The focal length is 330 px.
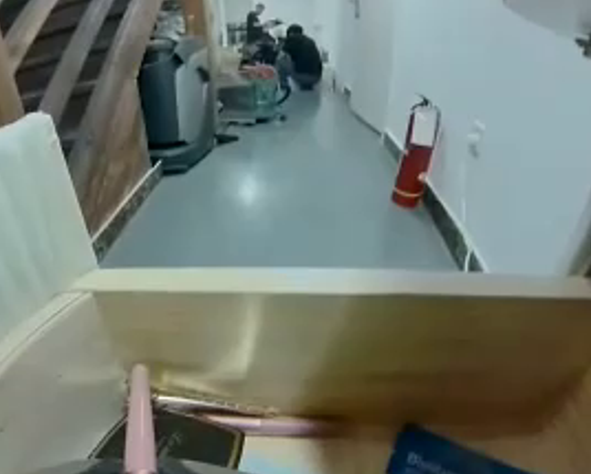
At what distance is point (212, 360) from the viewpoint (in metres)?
0.150

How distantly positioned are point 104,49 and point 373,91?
2.167 meters

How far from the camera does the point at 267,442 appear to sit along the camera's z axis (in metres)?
0.172

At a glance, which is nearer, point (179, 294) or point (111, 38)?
point (179, 294)

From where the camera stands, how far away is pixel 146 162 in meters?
1.662

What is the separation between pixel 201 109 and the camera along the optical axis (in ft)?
6.680

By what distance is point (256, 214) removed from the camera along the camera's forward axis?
160.0 cm

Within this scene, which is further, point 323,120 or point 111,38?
point 323,120

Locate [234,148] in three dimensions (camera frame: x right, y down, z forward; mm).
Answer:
(-395, -625, 2380)

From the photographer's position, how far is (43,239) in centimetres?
10.9

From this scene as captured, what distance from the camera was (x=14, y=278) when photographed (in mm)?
97

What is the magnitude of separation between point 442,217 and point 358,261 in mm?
489

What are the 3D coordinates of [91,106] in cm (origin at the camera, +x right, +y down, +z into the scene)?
(-73.3, -54.7, 111.9)

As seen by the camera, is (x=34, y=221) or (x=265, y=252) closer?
(x=34, y=221)

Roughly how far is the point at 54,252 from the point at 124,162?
1.460 metres

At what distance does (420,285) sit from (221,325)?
0.084 meters

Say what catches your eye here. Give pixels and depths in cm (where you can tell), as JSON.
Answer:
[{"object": "thin pink brush", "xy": [142, 408]}, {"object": "slim rose-coloured stick", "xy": [278, 426], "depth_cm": 17.7}, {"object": "open drawer", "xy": [353, 347], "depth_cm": 15.3}]

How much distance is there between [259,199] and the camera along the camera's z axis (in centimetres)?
173.5
